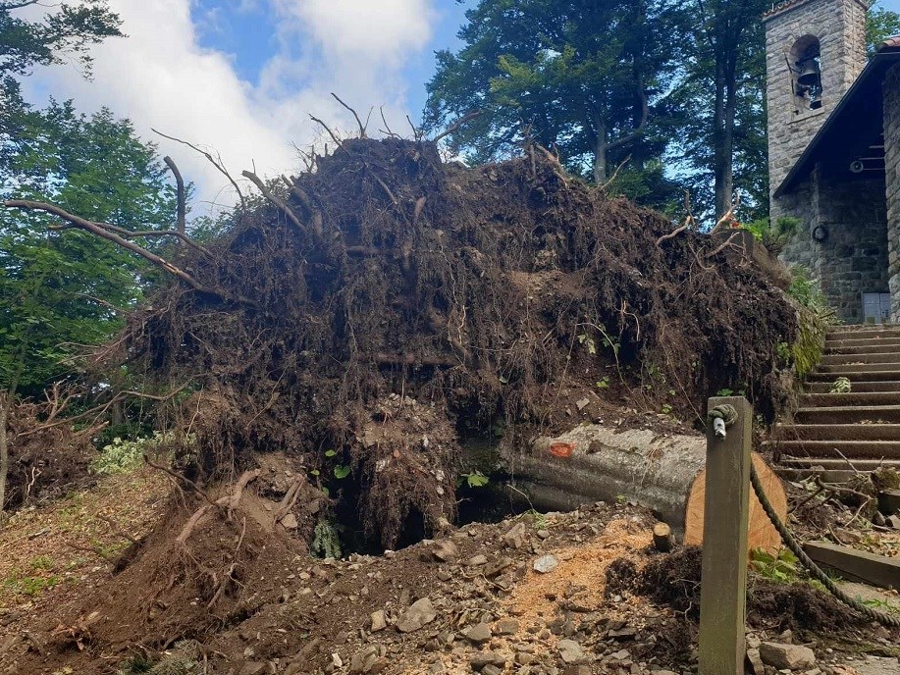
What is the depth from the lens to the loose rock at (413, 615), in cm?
387.7
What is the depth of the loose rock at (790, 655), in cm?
285.4
